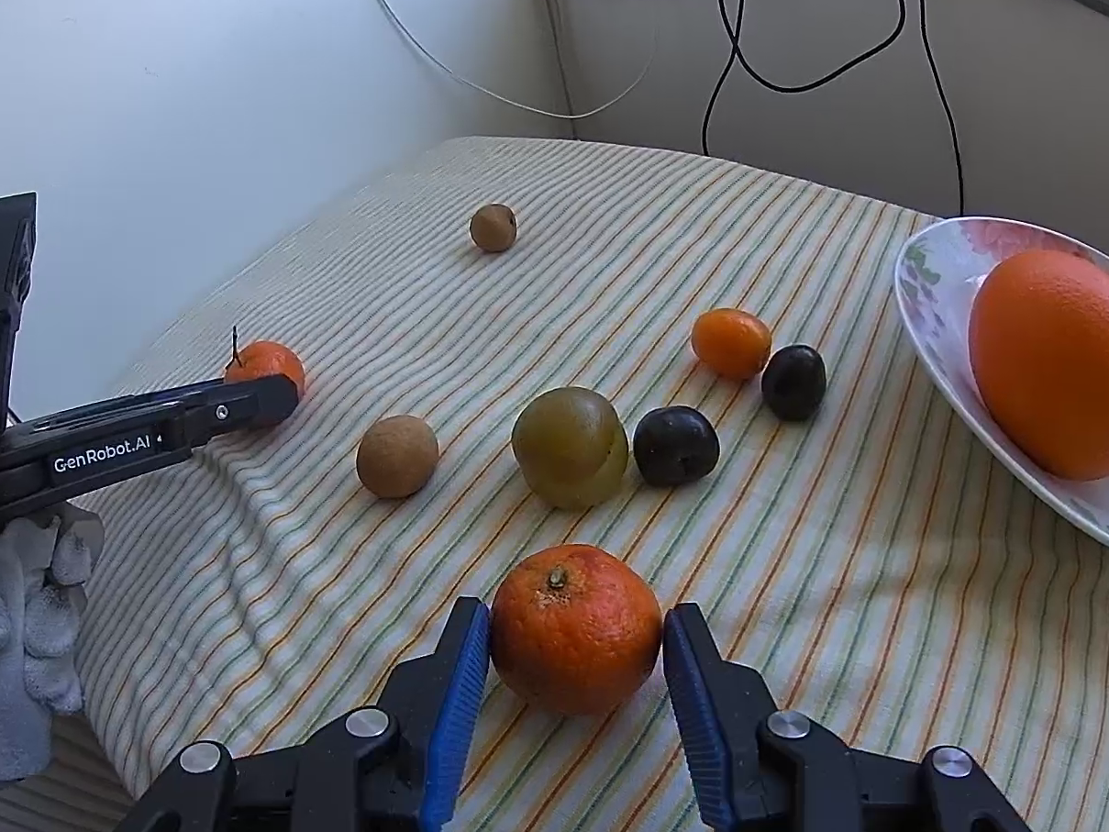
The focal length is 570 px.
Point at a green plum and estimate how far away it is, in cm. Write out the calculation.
Position in the image: (571, 444)
Edges: (544, 392), (599, 504)
Size in the image = sqrt((599 - 544)^2 + (504 - 392)^2) = 125 px
Physical size: about 3.5 cm
Depth = focal length * physical size / size in the image = 570 * 3.5 / 125 = 16.0 cm
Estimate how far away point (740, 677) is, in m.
0.09
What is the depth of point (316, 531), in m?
0.18
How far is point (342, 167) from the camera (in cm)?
38.6
